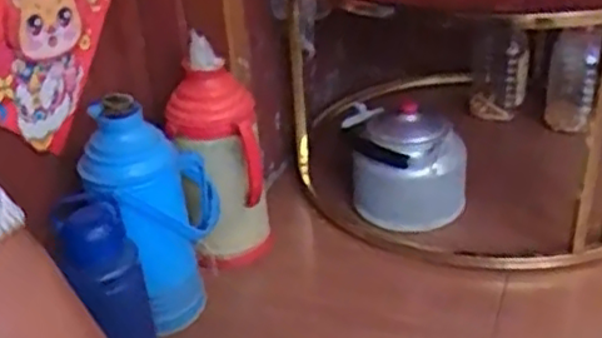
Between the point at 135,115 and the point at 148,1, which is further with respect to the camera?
the point at 148,1

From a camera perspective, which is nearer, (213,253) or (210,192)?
(210,192)

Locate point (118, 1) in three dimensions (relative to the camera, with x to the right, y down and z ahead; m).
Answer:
(-0.289, -0.264, 1.200)

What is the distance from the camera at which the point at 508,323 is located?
120.5cm

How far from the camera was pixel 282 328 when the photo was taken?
1183mm

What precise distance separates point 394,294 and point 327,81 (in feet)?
1.959

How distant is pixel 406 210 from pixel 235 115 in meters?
0.387

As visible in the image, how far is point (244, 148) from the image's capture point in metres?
1.190

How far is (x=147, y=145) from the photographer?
3.552 ft

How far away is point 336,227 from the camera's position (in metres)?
1.385

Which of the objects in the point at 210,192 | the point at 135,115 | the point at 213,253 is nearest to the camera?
the point at 135,115

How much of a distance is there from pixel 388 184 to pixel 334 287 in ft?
0.680

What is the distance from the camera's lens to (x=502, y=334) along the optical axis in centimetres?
120.4

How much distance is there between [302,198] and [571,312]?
0.526 m

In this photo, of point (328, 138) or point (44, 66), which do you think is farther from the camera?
point (328, 138)

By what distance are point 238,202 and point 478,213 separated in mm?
497

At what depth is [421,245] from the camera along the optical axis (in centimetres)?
132.2

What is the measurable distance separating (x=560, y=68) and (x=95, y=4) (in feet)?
3.232

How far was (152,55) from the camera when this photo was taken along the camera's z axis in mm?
1238

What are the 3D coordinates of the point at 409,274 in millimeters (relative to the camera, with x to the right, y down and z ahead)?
(183, 178, 1284)

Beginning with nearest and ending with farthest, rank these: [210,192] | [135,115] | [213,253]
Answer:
[135,115]
[210,192]
[213,253]

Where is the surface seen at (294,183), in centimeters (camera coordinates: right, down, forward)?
(-1.2, 2.8, 149.2)

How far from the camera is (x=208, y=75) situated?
1.164m
